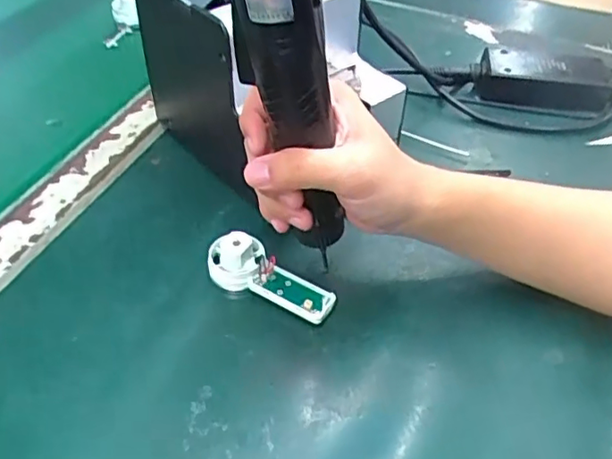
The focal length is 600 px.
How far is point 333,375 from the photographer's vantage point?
373mm

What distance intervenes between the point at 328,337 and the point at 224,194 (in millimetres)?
161

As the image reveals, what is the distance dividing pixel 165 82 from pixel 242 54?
9.17 inches

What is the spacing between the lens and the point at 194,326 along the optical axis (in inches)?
15.73

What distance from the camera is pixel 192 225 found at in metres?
0.46

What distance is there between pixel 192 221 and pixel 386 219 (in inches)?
6.87

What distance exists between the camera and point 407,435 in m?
0.35

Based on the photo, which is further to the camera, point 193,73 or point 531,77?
point 531,77

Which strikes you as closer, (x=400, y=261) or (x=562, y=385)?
(x=562, y=385)

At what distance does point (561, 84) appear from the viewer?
57.8 cm

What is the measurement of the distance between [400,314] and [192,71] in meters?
0.25

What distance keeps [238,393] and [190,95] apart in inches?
10.31

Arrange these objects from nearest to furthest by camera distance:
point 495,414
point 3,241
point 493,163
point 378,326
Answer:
point 495,414 < point 378,326 < point 3,241 < point 493,163

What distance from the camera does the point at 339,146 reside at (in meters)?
0.33

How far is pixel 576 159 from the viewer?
53.6cm

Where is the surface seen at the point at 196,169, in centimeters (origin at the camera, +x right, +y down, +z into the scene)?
(-9.3, -5.1, 51.1)

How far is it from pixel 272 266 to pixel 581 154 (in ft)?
1.02

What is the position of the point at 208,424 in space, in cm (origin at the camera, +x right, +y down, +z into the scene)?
(-5.7, 11.3, 35.1)

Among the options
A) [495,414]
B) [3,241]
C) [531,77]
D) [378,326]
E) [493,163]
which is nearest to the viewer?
[495,414]

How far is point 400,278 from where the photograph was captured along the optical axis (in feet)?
1.43

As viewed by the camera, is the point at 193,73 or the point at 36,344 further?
the point at 193,73

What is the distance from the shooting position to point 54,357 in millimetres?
379

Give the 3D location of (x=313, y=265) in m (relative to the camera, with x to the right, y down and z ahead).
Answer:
(0.005, 0.025, 0.416)
